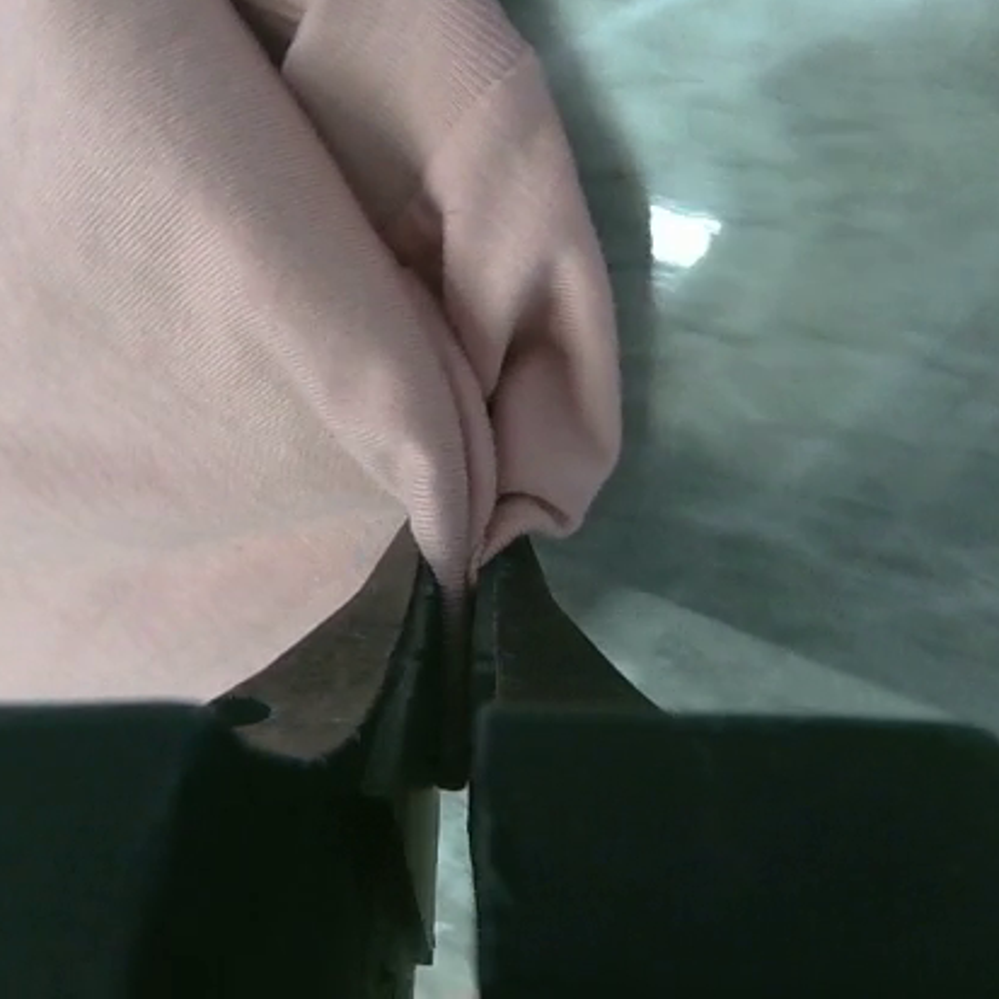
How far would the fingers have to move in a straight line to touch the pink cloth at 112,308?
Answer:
6.5 centimetres.
